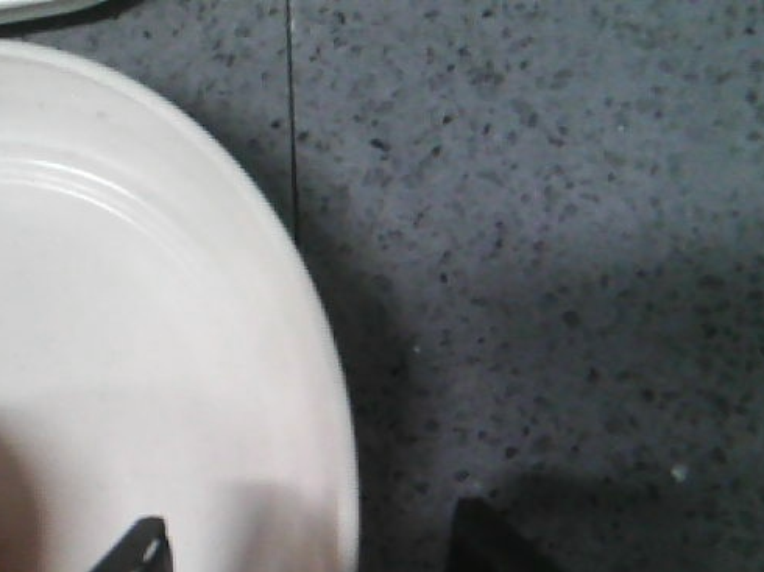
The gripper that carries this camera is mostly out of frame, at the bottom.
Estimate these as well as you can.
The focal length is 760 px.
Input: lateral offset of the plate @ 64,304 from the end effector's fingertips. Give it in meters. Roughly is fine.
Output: 0.05 metres to the left
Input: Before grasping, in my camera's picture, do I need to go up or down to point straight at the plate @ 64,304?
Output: up
